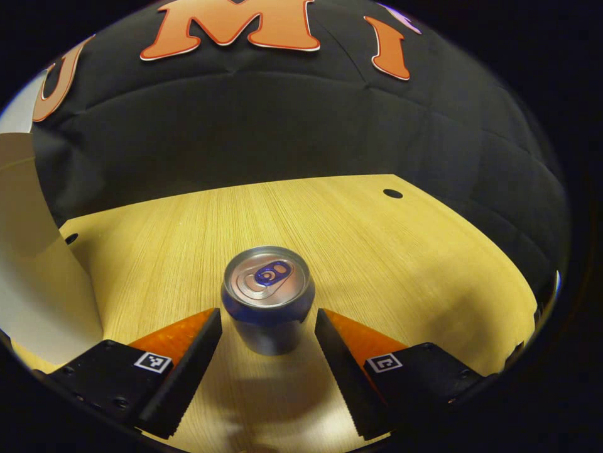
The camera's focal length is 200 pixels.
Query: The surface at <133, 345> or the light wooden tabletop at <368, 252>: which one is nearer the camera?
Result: The closer one is the surface at <133, 345>.
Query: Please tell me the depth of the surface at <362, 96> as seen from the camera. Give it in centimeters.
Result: Somewhere near 35.5cm.
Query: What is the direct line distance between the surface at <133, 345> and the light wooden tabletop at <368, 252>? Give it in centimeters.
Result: The distance is about 29.4cm.
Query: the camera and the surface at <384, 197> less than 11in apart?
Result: no
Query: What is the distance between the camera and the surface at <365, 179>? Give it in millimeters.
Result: It's roughly 518mm from the lens.
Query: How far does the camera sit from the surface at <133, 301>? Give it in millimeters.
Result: I'd estimate 171mm.
